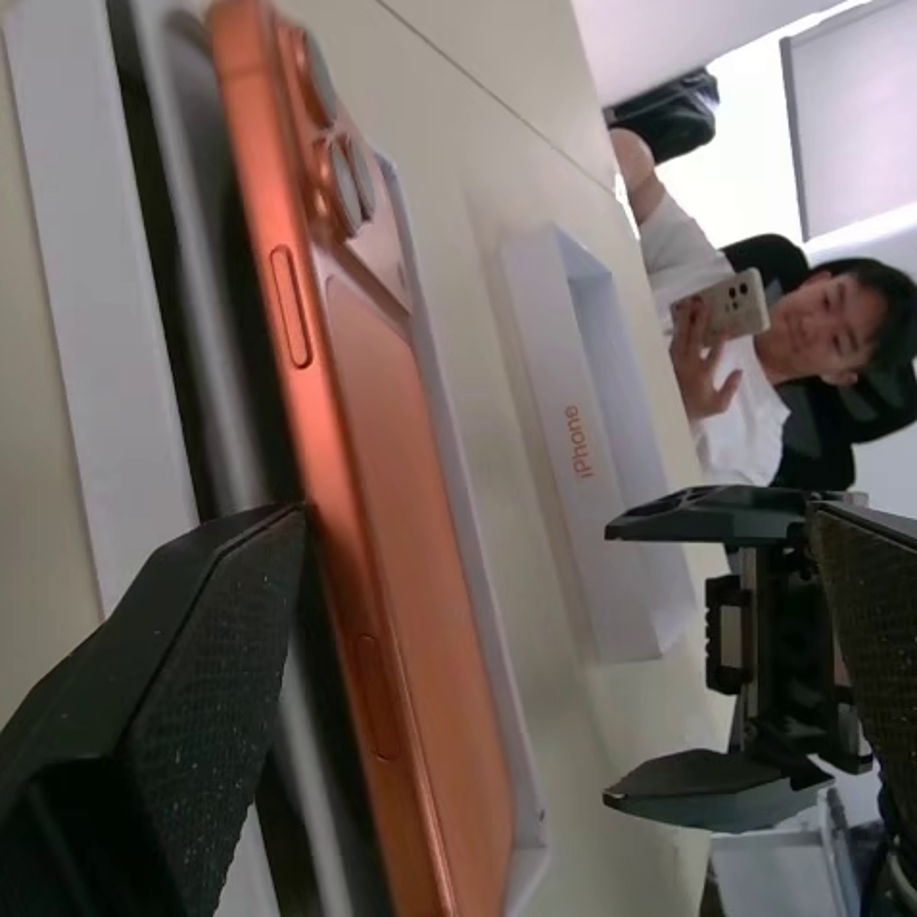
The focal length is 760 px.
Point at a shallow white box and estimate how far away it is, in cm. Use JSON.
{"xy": [639, 599], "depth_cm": 32.3}
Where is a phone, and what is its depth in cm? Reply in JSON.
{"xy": [317, 198], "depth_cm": 11.3}
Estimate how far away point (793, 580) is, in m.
0.232
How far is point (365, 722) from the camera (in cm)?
10.5
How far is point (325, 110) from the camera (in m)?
0.116
